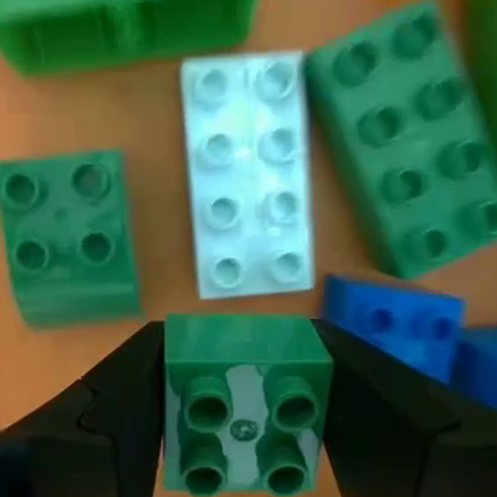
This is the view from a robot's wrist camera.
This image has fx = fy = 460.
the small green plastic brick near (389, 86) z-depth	11 centimetres
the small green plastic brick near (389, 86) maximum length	6 centimetres
